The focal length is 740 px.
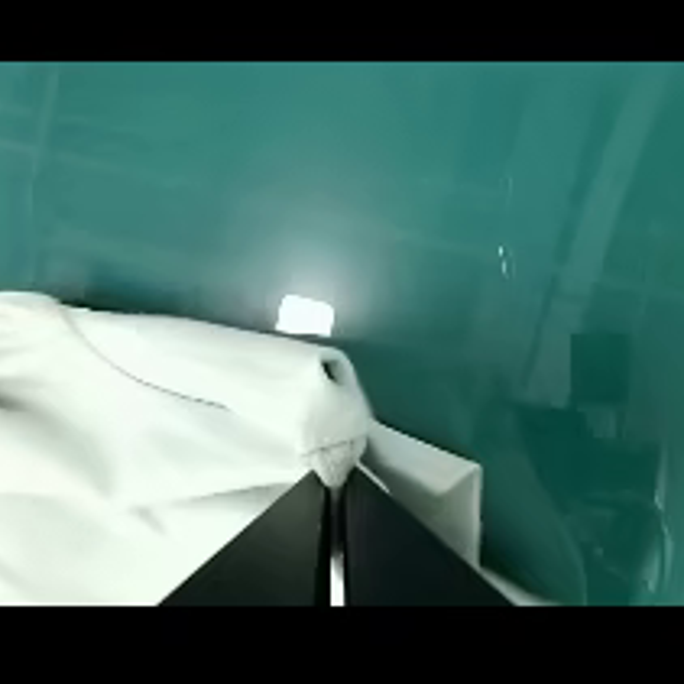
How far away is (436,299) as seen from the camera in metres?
0.263

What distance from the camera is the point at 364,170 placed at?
289 mm

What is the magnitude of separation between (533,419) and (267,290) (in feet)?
0.374

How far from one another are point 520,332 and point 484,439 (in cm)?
3.8

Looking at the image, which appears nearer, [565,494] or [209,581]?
[209,581]

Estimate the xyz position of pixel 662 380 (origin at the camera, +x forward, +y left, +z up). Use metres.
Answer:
(0.245, -0.103, -0.013)

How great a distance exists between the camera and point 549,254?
274mm

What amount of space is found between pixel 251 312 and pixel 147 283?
0.048m

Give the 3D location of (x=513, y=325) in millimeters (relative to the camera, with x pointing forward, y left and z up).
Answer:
(256, -58, 5)

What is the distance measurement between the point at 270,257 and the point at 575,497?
0.144 metres

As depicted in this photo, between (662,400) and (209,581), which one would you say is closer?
(209,581)

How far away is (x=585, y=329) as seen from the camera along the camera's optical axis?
0.251m

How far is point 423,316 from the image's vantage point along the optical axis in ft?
0.865

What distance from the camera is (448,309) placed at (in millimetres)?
262

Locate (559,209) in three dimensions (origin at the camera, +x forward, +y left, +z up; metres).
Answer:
(0.273, -0.077, 0.047)

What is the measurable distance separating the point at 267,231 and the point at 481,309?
0.304 feet

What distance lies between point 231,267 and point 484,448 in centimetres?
12.3

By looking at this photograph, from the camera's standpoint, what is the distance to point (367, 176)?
0.289m

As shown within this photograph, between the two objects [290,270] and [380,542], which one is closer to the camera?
[380,542]

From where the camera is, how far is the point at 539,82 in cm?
27.4

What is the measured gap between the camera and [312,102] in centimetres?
29.3
